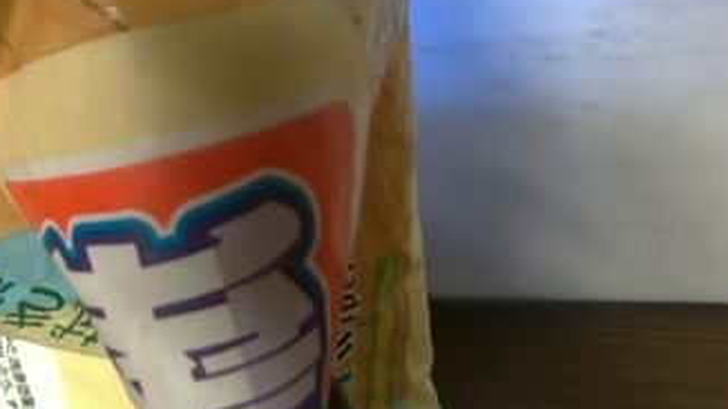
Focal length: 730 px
> What depth would a depth sensor at the camera report for point (530, 307)?
about 330 millimeters
> What's the distance to point (463, 179) from the camera position?
about 270 millimeters
> Estimate how far point (588, 235) lies from point (463, 179) in the physical scene.
about 58 millimeters
> what depth is point (588, 235) at
about 294 millimeters
